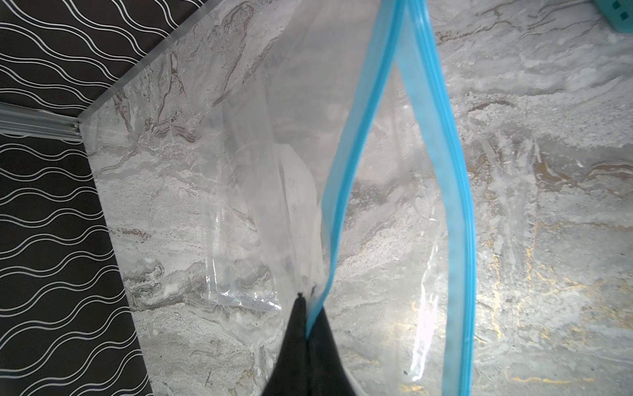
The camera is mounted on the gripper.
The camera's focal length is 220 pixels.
Q1. What depth would a depth sensor at the camera report for the point at (530, 112), in centimeters? Roughly is fine.
A1. 22 cm

Q2. Depth to the point at (509, 182), please. Give it in centimeters. Roughly is fine.
A2. 22 cm

Q3. Compare the point at (518, 29) with the point at (129, 48): which one is closer to the camera?
A3. The point at (518, 29)

